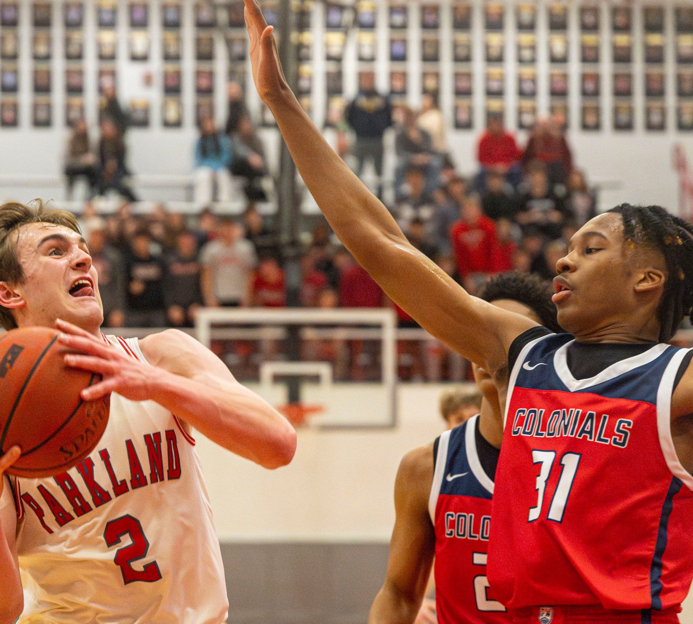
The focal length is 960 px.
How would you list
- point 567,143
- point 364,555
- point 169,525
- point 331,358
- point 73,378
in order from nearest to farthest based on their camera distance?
point 73,378 < point 169,525 < point 364,555 < point 331,358 < point 567,143

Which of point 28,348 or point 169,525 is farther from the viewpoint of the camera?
point 169,525

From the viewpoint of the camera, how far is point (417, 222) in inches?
419

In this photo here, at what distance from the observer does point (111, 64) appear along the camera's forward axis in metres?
17.0

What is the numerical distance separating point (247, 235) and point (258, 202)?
76.5 inches

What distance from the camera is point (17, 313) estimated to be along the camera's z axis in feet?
7.72

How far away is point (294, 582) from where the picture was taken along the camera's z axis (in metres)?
5.88

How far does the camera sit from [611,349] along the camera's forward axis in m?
2.24

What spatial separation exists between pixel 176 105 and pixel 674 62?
8.83 m

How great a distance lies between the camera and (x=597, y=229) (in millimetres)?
2332

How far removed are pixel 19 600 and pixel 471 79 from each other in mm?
15897

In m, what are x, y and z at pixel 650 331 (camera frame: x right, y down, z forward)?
(0.72, 0.05, 2.29)

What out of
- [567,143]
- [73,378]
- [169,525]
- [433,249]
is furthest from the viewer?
[567,143]

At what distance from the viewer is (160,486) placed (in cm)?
229

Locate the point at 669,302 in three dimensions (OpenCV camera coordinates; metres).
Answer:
(0.77, -0.02, 2.31)

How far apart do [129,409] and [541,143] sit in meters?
11.2

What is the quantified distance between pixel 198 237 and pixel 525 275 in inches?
314

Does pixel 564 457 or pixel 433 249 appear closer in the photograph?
pixel 564 457

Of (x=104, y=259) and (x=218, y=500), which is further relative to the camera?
(x=104, y=259)

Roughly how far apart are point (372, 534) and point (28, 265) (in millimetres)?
4683

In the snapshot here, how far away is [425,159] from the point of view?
12521mm

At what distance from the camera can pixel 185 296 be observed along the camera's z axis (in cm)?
960

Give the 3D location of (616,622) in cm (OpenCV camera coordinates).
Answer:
(58, 66, 206)
